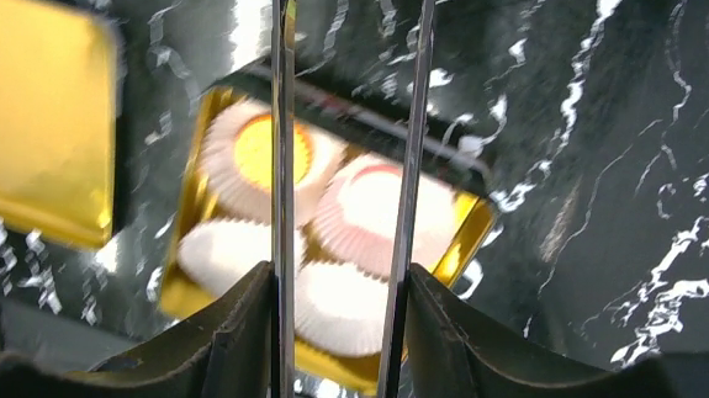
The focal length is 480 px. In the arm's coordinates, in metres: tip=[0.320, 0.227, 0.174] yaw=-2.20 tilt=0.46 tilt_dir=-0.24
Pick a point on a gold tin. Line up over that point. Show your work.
Gold tin: pixel (31, 62)
Where the gripper would land: (383, 149)
Offset right in the image ≈ -0.239 m
Offset up in the image ≈ 0.036 m
Image right, in the arm's axes = (cos(yaw), sin(yaw)) = (cos(-2.20), sin(-2.20)) = (-0.589, -0.808)
Image up, in the arm's axes = (-sin(yaw), cos(yaw)) = (0.808, -0.589)
Move = offset right × image right + offset up × image up = -0.239 × (-0.589, -0.808) + 0.036 × (0.808, -0.589) = (0.170, 0.172) m
Target = tip + move = (0.320, 0.227) + (0.170, 0.172) = (0.490, 0.399) m
Distance to move = √(0.170² + 0.172²) = 0.242 m
Lined up already (within 0.02 m)? 0.242 ≥ 0.02, so no
